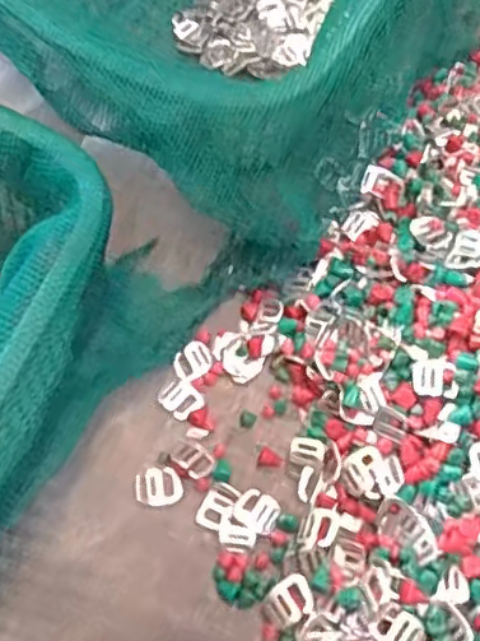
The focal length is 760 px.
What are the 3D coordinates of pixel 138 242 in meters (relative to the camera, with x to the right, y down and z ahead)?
(-0.092, -0.071, 0.690)

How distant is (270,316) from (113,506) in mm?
191

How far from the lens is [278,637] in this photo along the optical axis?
54.9 cm

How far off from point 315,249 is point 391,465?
0.641 feet

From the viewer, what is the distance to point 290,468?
594 mm

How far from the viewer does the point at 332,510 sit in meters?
0.574

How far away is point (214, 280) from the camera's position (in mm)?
639

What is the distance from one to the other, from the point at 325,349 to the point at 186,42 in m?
0.373

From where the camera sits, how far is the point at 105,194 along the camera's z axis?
52.0 centimetres

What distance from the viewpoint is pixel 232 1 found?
2.603 feet

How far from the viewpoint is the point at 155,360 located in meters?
0.616

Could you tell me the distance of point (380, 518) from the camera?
558mm

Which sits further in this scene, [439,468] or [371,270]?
[371,270]

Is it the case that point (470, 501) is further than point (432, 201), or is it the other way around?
point (432, 201)

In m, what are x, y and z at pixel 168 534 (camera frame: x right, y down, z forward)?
(-0.051, 0.154, 0.581)

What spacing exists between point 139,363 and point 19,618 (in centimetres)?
19.0

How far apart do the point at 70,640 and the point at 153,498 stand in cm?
10.5

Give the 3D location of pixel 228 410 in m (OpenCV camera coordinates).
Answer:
(-0.009, 0.071, 0.624)

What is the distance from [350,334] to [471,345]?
94 millimetres

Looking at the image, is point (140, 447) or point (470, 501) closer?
point (470, 501)

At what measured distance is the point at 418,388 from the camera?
54.6cm
